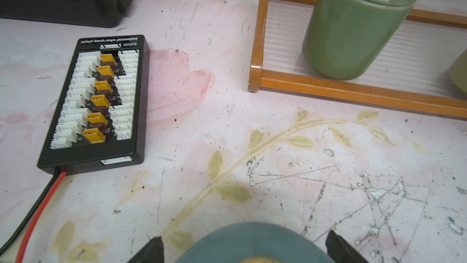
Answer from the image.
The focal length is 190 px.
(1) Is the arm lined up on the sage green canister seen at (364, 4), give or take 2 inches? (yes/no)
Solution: No.
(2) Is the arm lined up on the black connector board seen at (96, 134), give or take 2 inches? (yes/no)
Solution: No.
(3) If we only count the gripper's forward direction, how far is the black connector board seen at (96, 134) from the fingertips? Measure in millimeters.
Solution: 73 millimeters.
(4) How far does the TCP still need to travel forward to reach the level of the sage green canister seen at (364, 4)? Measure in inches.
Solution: 4.2 inches.
